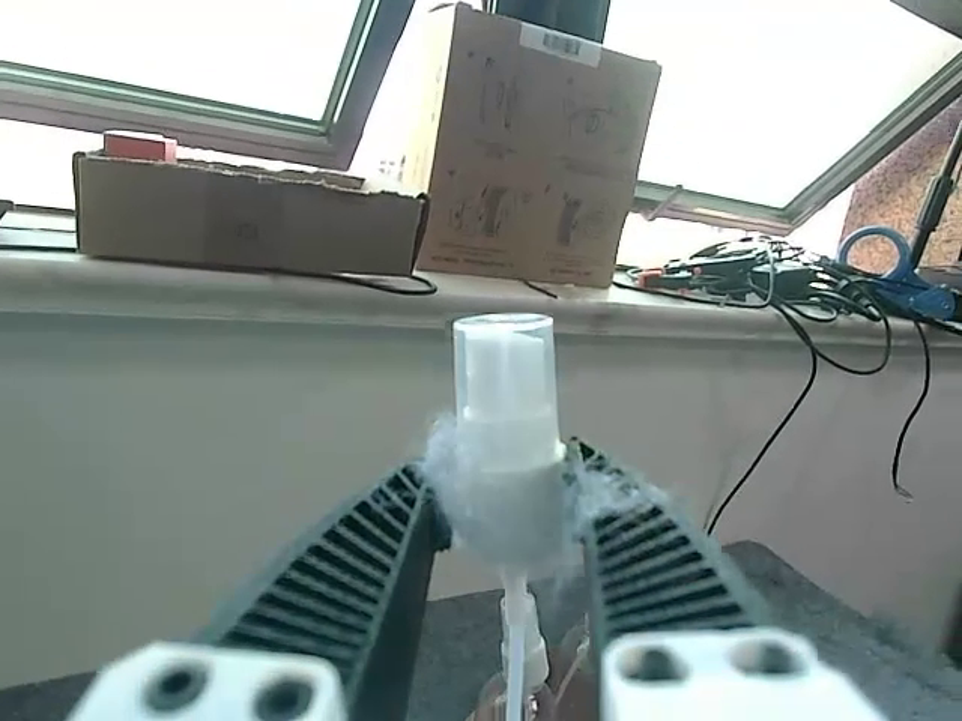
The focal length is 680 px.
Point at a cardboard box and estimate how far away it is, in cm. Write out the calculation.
Pixel: (185, 211)
Endpoints: (76, 204), (421, 231)
Size in pixels = √((421 - 76)² + (231 - 204)²) = 346 px
Real size ≈ 18.9 cm
Distance = focal length · real size / size in pixels = 680 · 18.9 / 346 = 37.1 cm
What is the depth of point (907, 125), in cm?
113.7
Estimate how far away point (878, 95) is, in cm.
111.7
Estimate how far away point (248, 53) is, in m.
0.74
